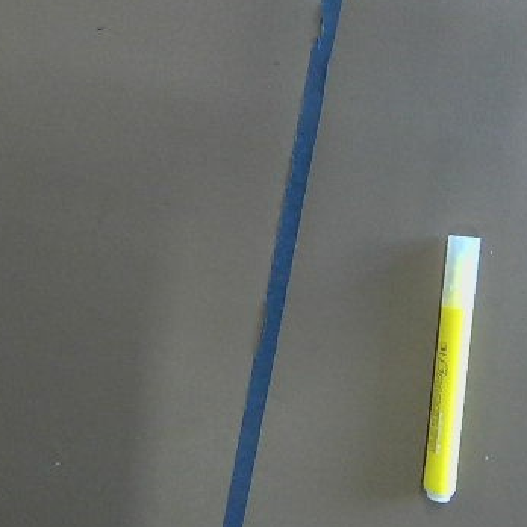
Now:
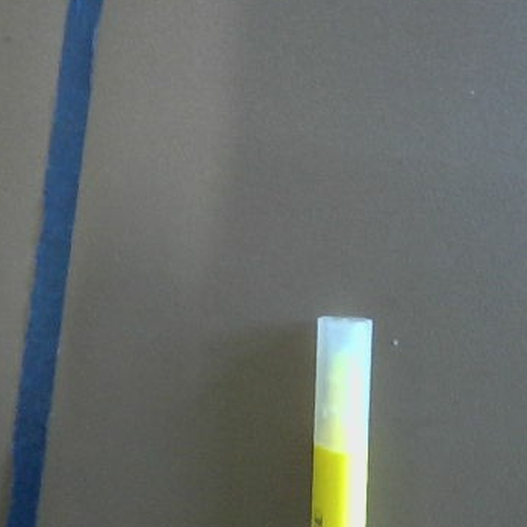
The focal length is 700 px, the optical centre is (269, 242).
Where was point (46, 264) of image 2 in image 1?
[291, 195]
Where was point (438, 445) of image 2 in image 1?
[512, 313]
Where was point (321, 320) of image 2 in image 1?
[451, 236]
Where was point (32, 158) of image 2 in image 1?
[287, 133]
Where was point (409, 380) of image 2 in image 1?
[497, 274]
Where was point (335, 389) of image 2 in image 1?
[456, 275]
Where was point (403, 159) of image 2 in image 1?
[502, 145]
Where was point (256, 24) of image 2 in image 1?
[422, 62]
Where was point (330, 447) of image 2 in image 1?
[453, 307]
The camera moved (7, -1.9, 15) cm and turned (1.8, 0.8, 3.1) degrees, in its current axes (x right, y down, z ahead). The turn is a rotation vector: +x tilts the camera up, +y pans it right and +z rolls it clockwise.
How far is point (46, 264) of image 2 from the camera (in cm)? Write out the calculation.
Match in image 1: (291, 195)
Lens distortion: small
Corrected for the turn = (291, 195) rotated by (-1.8, -0.8, -3.1) degrees = (279, 216)
Parallax in x = 279 - 46 = 233 px
Pixels from centre = 279 - 269 = 10 px
Depth = (focal length * move right - pixels from centre * move ahead) / parallax = (700 * 7 - 10 * 15) / 233 = (4900 - 150) / 233 = 4750 / 233 = 20.4 cm
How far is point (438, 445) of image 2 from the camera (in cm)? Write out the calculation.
Match in image 1: (512, 313)
Lens distortion: small
Corrected for the turn = (512, 313) rotated by (-1.8, -0.8, -3.1) degrees = (506, 322)
Parallax in y = 322 - 445 = -123 px
Pixels from centre = 322 - 242 = 80 px
Depth = (focal length * move down - pixels from centre * move ahead) / parallax = (700 * (-1.9) - 80 * 15) / (-123) = (-1330 - 1200) / (-123) = -2530 / (-123) = 20.6 cm
